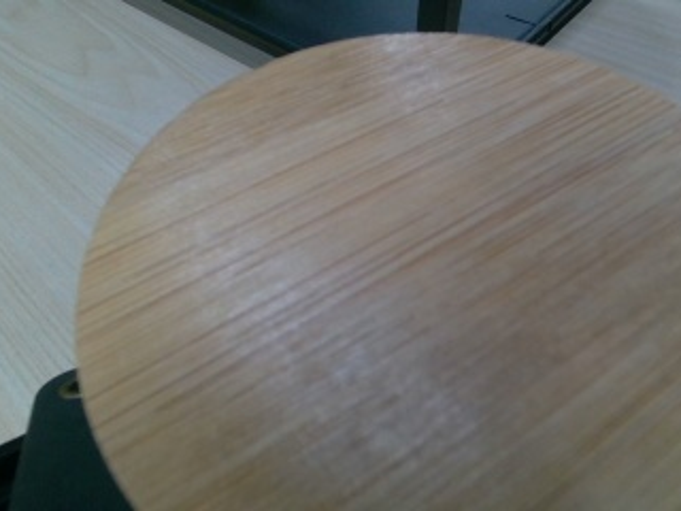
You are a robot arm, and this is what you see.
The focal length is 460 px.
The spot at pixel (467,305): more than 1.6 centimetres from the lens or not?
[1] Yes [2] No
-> [1]
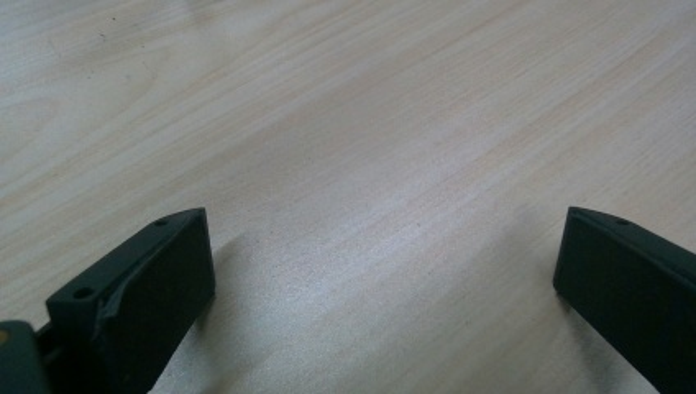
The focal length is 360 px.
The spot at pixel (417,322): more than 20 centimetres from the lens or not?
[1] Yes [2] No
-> [2]
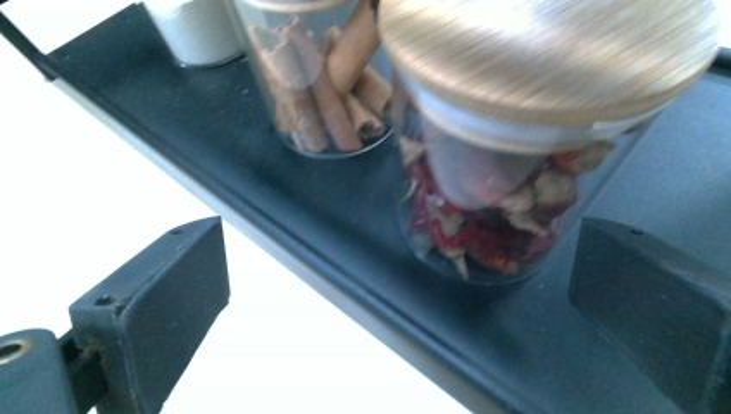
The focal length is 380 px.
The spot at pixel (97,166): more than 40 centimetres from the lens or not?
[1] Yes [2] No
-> [2]
